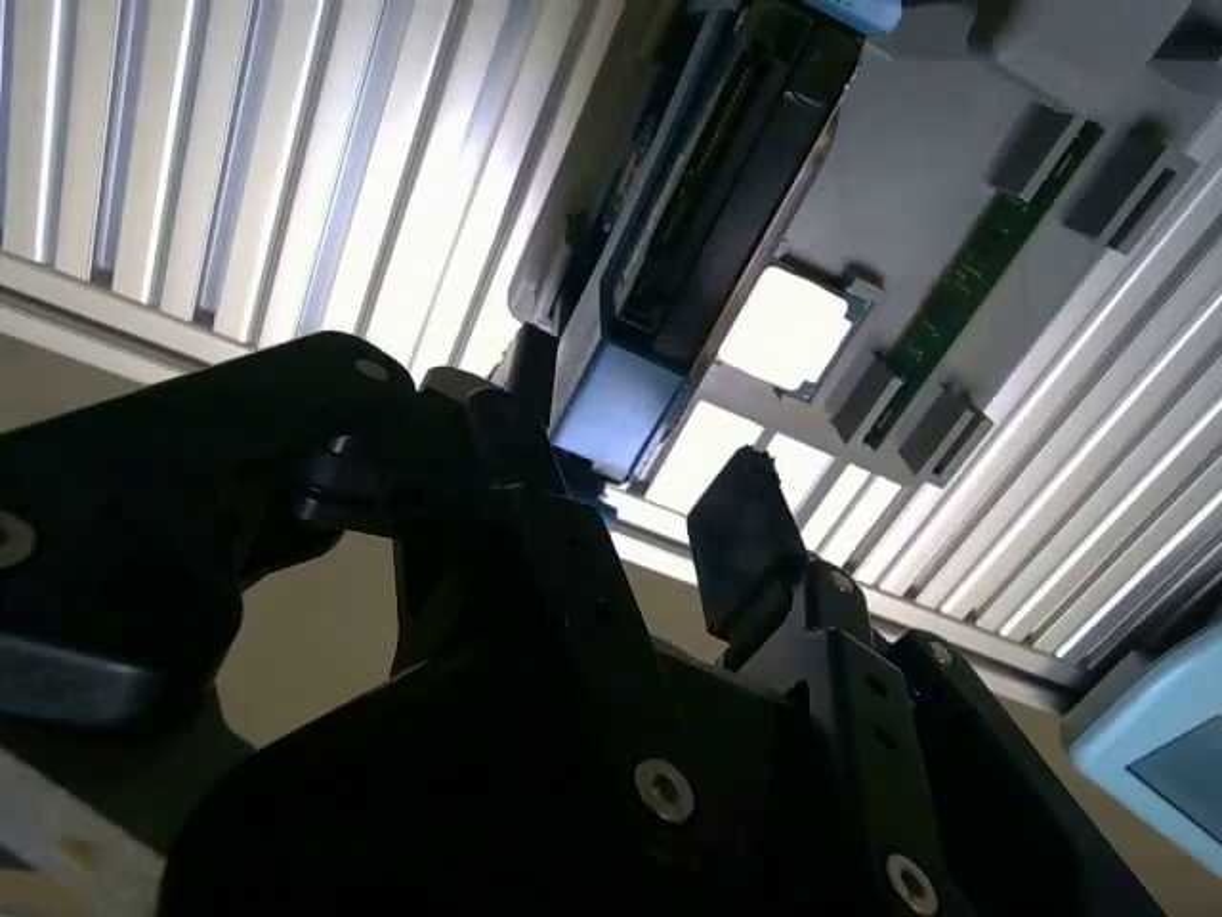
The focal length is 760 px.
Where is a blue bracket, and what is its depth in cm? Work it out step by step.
Pixel: (621, 409)
Opposite edges: (577, 388), (654, 432)
Apparent size = √((654 - 577)² + (432 - 388)²) = 89 px
Physical size ≈ 1.9 cm
Depth = focal length × physical size / apparent size = 760 × 1.9 / 89 = 16.2 cm
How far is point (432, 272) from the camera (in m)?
0.31
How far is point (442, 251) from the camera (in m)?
0.31
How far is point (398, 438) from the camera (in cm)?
10.4
